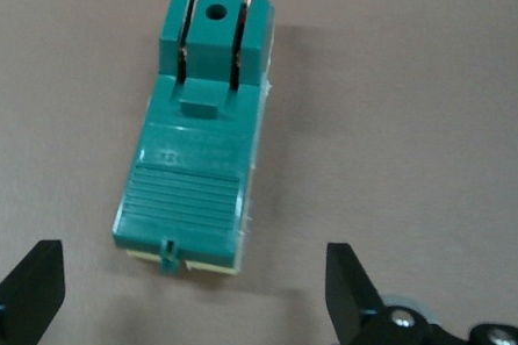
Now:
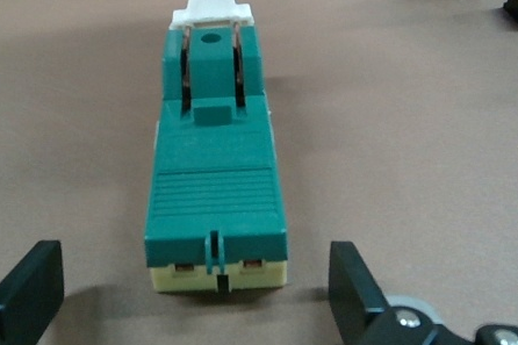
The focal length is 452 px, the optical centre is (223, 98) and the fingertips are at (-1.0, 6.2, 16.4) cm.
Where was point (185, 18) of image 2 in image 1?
out of view
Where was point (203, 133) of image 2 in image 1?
[187, 125]
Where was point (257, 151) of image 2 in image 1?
[232, 158]
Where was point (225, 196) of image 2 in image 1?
[189, 205]
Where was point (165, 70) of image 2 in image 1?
[162, 48]
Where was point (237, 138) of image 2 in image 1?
[217, 139]
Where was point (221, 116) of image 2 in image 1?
[206, 112]
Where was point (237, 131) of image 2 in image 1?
[219, 130]
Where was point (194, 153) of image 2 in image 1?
[172, 149]
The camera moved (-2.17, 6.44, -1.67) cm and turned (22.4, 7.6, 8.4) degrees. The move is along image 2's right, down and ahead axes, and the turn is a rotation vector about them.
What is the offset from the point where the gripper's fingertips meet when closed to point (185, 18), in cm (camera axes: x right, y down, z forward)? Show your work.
Match in image 1: out of view, so can't triangulate
Estimated depth: about 21.0 cm
Right of the camera = (x - centre x) * depth / focal length = (185 - 223) * 21.0 / 452 = -1.8 cm
Down from the camera = (y - centre y) * depth / focal length = (18 - 98) * 21.0 / 452 = -3.7 cm
From the fingertips = (right, down, depth) - fingertips = (-1.8, -3.7, 21.0) - (-1.0, 6.2, 16.4) = (-0.8, -9.9, 4.6) cm
If I closed now, would that point be between the fingertips? no
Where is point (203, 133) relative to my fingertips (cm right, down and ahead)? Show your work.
Match in image 1: (187, 125)
Lens distortion: small
Without the rotation = (187, 125) rotated by (-22.4, -7.6, -8.4) degrees = (137, 330)
Parallax in y = 330 - 133 = 197 px
Pixels from centre = 330 - 98 = 232 px
Depth = (focal length * move down - pixels from centre * move ahead) / parallax = (452 * 6.44 - 232 * (-1.67)) / 197 = (2910.88 - (-387.44)) / 197 = 3298.32 / 197 = 16.7 cm
Right of the camera = (x - centre x) * depth / focal length = (203 - 223) * 16.7 / 452 = -0.7 cm
Down from the camera = (y - centre y) * depth / focal length = (133 - 98) * 16.7 / 452 = 1.3 cm
From the fingertips = (right, down, depth) - fingertips = (-0.7, 1.3, 16.7) - (-1.0, 6.2, 16.4) = (0.3, -4.9, 0.3) cm
If I closed now, would that point be between the fingertips? no
